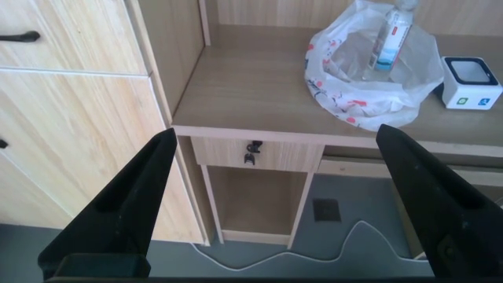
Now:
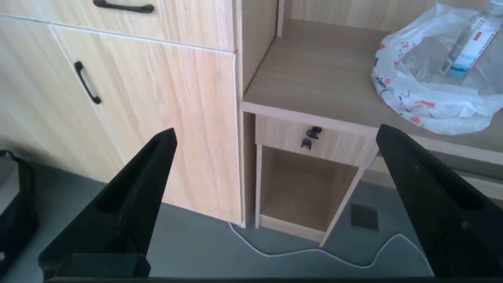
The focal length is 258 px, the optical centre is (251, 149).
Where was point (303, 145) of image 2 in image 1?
[246, 160]
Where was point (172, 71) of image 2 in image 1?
[84, 103]
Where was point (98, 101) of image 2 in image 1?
[4, 144]
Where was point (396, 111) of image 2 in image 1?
[332, 113]
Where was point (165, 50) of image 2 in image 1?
[68, 81]
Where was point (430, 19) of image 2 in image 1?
[351, 15]
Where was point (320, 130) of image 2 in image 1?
[260, 143]
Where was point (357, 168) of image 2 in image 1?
[306, 173]
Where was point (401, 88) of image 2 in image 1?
[332, 90]
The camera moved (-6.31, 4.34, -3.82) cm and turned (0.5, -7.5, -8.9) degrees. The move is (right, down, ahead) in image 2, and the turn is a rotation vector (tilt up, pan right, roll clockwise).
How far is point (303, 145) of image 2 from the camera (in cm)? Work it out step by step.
In image 1: (246, 160)
Lens distortion: small
With the camera's turn undone = (246, 160) rotated by (-0.5, 7.5, 8.9) degrees = (278, 164)
Parallax in x = 278 − 303 = -25 px
Pixels from centre = 278 − 251 = 27 px
Depth = (focal length × move right − pixels from centre × move ahead) / parallax = (258 × (-6.31) − 27 × (-3.82)) / (-25) = (-1627.98 − (-103.14)) / (-25) = -1524.84 / (-25) = 61.0 cm
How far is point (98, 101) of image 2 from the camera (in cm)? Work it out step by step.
In image 1: (4, 144)
Lens distortion: small
With the camera's turn undone = (4, 144) rotated by (-0.5, 7.5, 8.9) degrees = (65, 115)
Parallax in x = 65 − 98 = -33 px
Pixels from centre = 65 − 251 = -186 px
Depth = (focal length × move right − pixels from centre × move ahead) / parallax = (258 × (-6.31) − (-186) × (-3.82)) / (-33) = (-1627.98 − 710.52) / (-33) = -2338.5 / (-33) = 70.9 cm
